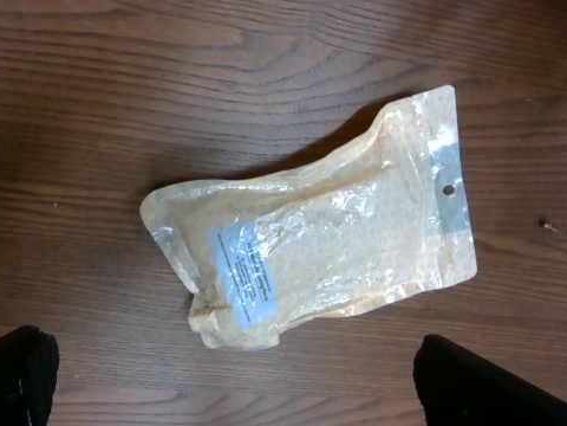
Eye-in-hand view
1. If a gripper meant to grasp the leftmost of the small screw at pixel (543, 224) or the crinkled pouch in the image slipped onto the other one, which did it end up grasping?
the small screw
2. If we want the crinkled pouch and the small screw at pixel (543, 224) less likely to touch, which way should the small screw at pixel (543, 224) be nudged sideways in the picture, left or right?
right
